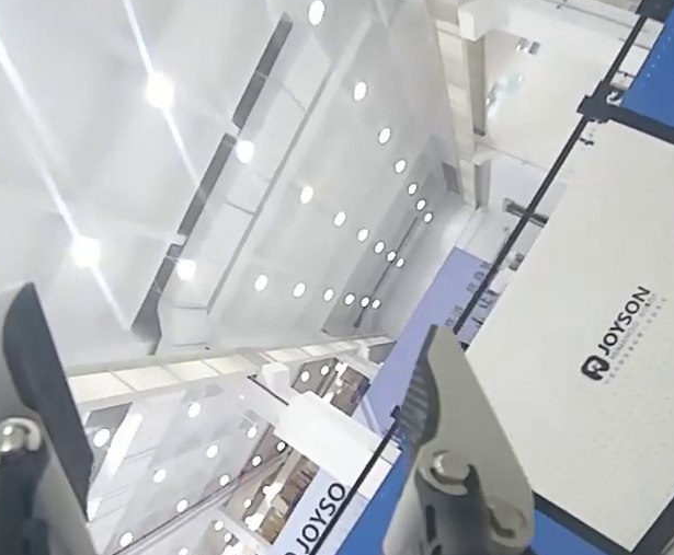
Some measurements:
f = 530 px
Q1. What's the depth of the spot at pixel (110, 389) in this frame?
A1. The spot at pixel (110, 389) sits about 9.461 m away.

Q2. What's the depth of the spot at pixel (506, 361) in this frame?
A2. The spot at pixel (506, 361) sits about 2.281 m away.

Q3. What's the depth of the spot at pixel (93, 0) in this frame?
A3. The spot at pixel (93, 0) sits about 6.992 m away.

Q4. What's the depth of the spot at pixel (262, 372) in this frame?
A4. The spot at pixel (262, 372) sits about 13.079 m away.

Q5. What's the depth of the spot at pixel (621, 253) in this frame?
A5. The spot at pixel (621, 253) sits about 2.222 m away.

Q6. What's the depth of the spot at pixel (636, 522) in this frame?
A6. The spot at pixel (636, 522) sits about 2.133 m away.

